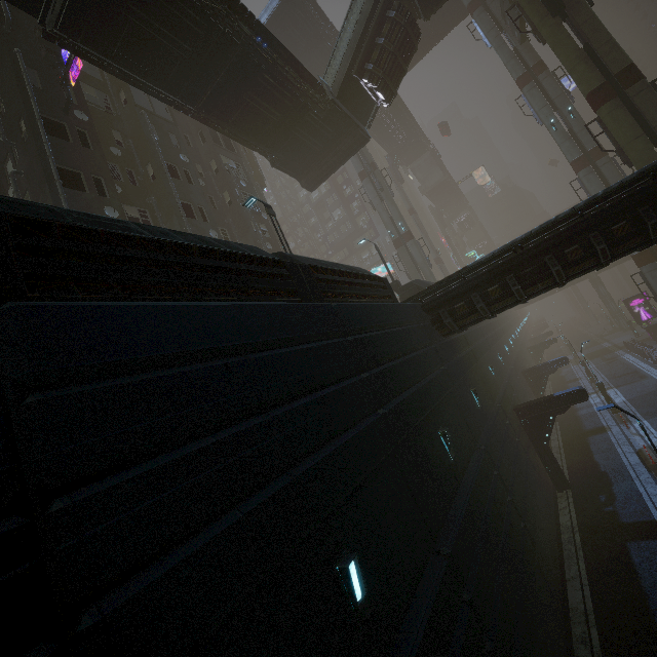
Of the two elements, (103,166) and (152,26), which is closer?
(152,26)

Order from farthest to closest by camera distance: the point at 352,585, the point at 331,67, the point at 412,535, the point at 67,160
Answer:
the point at 331,67, the point at 67,160, the point at 412,535, the point at 352,585

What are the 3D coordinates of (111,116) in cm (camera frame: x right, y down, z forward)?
(-1390, -1357, 2103)

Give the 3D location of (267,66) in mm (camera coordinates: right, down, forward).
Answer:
(-3132, -13449, 16844)

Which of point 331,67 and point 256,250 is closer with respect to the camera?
point 256,250

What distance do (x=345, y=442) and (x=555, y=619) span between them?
10.8 meters

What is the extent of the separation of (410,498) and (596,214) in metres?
10.5

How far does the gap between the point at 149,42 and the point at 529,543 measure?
24.0 m

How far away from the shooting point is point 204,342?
4582mm

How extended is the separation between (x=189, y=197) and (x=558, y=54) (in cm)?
2353

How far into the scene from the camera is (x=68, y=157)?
15.6 m

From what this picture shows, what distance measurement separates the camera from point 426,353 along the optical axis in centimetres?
1166

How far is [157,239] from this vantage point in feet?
17.4

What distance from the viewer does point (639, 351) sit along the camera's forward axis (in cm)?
3569

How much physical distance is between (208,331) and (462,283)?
10.7 metres

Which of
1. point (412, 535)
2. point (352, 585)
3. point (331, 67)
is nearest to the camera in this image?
point (352, 585)

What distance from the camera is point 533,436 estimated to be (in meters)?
18.5

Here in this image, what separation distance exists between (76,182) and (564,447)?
33.2m

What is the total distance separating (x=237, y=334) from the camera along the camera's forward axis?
5.12m

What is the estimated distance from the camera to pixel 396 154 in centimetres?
5256

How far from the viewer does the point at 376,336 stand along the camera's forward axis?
9047mm

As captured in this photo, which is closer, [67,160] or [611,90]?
[67,160]

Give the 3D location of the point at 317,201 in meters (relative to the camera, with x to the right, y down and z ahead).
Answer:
(-2.02, -23.76, 61.56)
